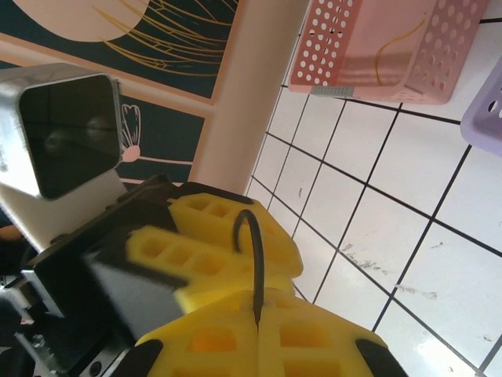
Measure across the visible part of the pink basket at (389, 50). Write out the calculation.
Physical size ≈ 21.4 cm
Edge pixels: (296, 51), (467, 51)
Size in the image = 467 − 296 = 171 px
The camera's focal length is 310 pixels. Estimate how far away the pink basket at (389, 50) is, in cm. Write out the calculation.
Depth = focal length × physical size ÷ size in the image = 310 × 21.4 ÷ 171 = 38.8 cm
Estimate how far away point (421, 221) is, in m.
0.335
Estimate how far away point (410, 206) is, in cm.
34.9
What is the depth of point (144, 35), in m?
0.584
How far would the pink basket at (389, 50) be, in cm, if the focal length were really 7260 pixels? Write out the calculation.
Depth = focal length × physical size ÷ size in the image = 7260 × 21.4 ÷ 171 = 908.6 cm
